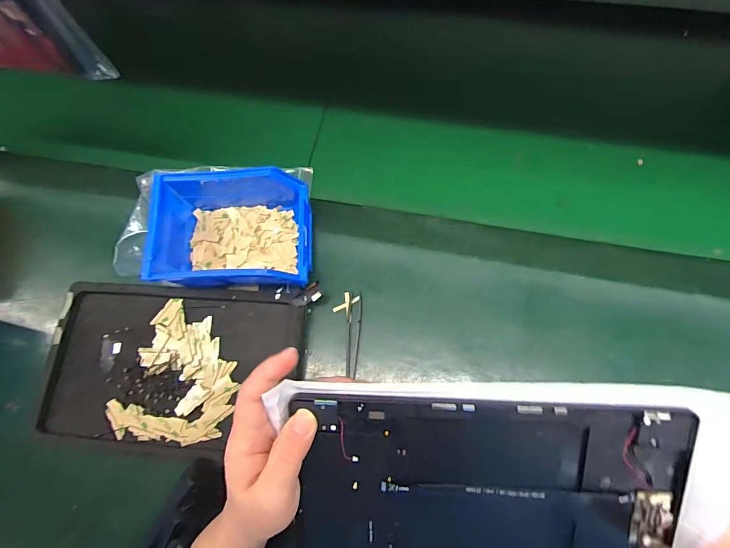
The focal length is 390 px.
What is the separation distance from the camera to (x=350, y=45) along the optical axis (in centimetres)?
96.9

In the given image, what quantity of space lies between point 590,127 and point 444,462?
1.05m

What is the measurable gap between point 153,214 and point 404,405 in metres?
0.30

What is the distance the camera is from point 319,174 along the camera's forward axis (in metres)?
0.46

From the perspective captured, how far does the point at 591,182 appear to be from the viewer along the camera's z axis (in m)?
0.43

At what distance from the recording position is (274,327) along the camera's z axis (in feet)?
1.26

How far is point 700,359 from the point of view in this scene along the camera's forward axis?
14.25 inches

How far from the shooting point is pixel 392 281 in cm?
40.5

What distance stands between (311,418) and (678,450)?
0.22 m

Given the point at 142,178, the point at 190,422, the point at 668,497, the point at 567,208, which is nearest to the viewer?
the point at 668,497

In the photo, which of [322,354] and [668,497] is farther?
[322,354]

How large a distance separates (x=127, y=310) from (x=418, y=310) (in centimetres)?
30.5

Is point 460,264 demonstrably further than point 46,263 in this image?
No

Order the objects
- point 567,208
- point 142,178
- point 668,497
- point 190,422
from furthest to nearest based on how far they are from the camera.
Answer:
1. point 142,178
2. point 567,208
3. point 190,422
4. point 668,497

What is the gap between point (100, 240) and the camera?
54.3cm

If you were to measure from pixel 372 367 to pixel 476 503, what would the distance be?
0.502ft

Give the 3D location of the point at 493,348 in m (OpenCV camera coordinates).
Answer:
(0.122, 0.071, 0.377)

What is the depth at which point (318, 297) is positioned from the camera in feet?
1.28

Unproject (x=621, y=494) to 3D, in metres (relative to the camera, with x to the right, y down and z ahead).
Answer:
(0.157, 0.135, 0.242)

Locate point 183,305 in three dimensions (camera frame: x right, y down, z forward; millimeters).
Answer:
(-192, 33, 419)

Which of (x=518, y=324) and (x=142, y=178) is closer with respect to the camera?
(x=518, y=324)

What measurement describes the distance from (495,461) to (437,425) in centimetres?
4.5

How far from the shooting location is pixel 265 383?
0.23 meters
